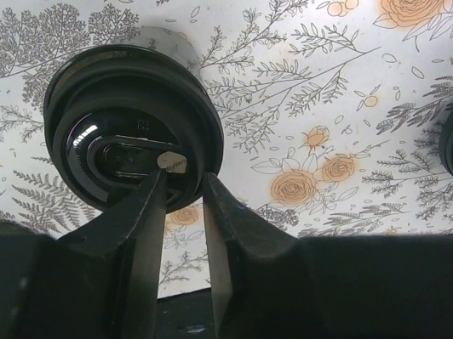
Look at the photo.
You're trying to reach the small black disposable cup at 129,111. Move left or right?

left

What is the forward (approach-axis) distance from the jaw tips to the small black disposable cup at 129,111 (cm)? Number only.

1.8

